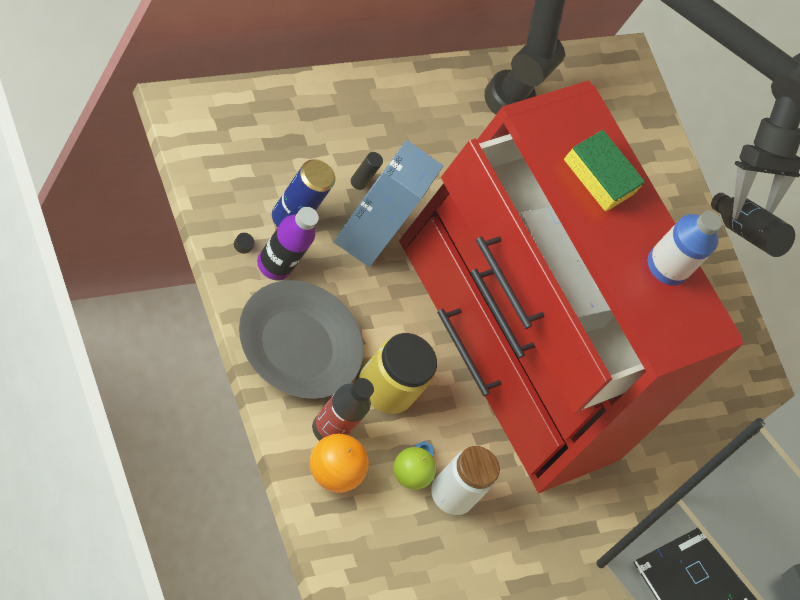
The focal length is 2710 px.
The bottle located at column 344, row 409 has a depth from the camera of 12 feet.
The surface at column 687, row 275 has a depth from the camera of 12 feet.
The surface at column 405, row 402 has a depth from the camera of 13 feet.
The surface at column 680, row 531 has a depth from the camera of 13 feet.
The surface at column 318, row 425 has a depth from the camera of 12 feet.
